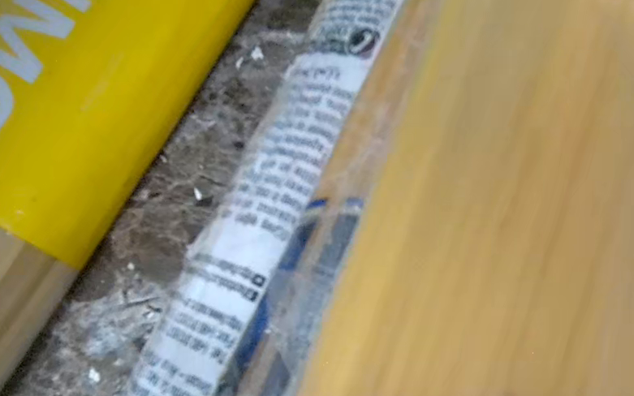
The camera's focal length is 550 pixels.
Operator: Identify whichever of the point at column 47, row 111 and the point at column 265, row 284 lies farther from the camera. Tell me briefly.
Robot: The more distant is the point at column 47, row 111.
Operator: Say whether the point at column 73, row 100 sits closer to the lens than the point at column 366, row 357 does.
Robot: No.
Operator: Distance from camera to the point at column 613, row 62: does it exceed 20 cm?
Robot: No.
Operator: What distance separates the point at column 320, row 222 from the camera? Tell me briefly.
Robot: 10.6 cm.
Operator: What's the spatial distance between the point at column 58, row 286 and the point at column 47, row 111? Tell me briefly.
Robot: Straight line: 3.9 cm.
Operator: So how far is the point at column 73, row 100 from the point at column 613, row 62? Tell me briefly.
Robot: About 12.3 cm, straight-line.
